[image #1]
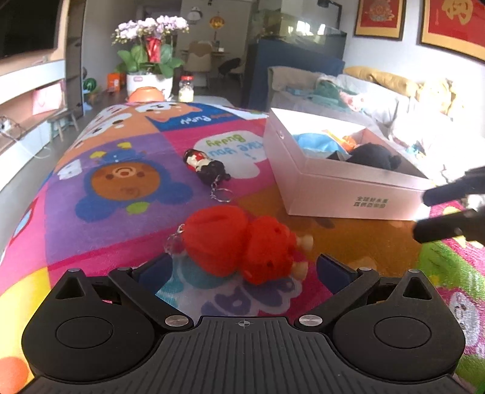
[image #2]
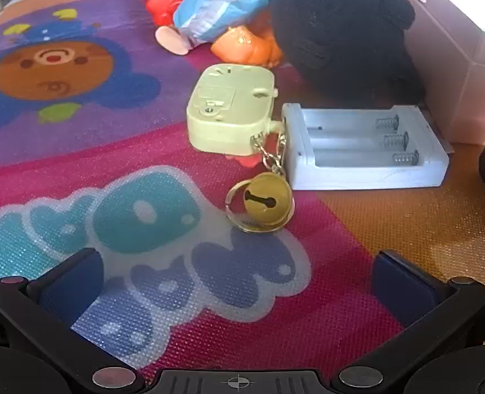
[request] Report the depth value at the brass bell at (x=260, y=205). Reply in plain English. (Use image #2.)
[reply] Approximately 0.17 m.
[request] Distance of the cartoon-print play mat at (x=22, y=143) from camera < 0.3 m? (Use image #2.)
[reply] yes
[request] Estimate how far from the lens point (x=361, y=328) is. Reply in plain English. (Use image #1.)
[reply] Looks like 0.05 m.
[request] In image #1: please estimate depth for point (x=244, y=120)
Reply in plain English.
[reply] That's 0.46 m.
